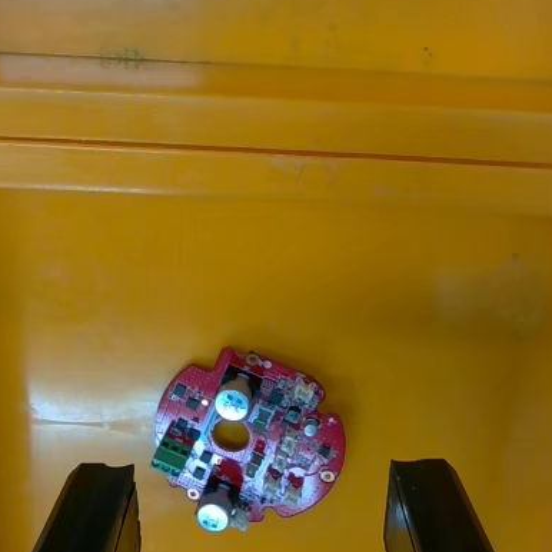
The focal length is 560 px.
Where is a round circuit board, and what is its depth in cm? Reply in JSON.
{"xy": [285, 446], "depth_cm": 26.2}
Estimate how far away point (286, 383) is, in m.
0.257
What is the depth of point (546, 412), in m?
0.278
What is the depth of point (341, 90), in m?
0.204
